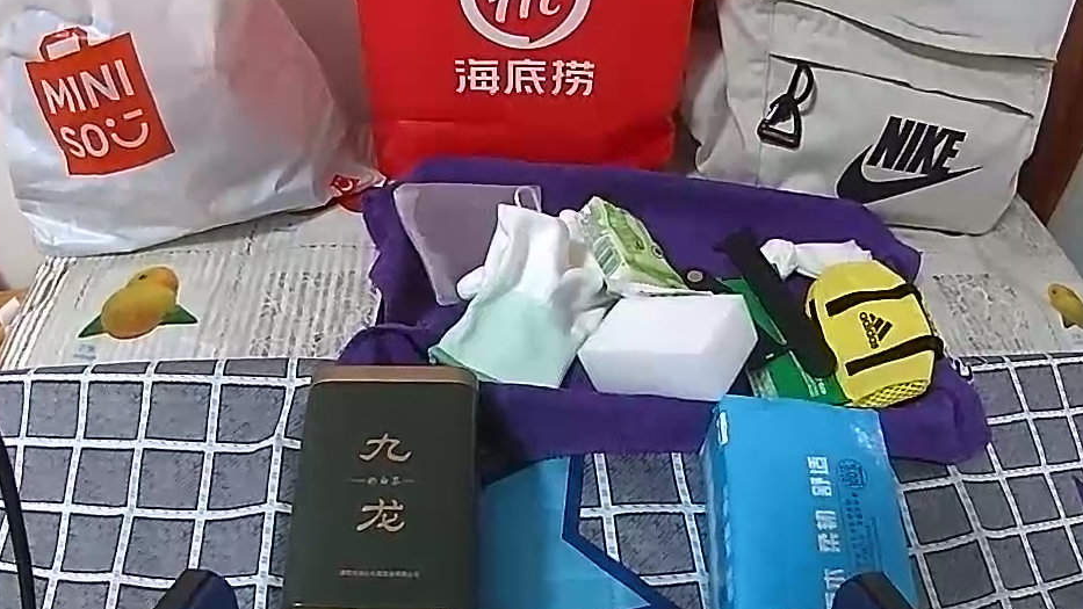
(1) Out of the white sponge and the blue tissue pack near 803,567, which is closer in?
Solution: The blue tissue pack
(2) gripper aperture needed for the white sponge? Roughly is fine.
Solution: 0.05 meters
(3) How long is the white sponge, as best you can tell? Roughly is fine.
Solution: 0.09 meters
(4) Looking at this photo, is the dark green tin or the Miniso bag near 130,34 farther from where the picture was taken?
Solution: The Miniso bag
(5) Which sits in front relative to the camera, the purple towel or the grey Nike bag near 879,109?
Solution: The purple towel
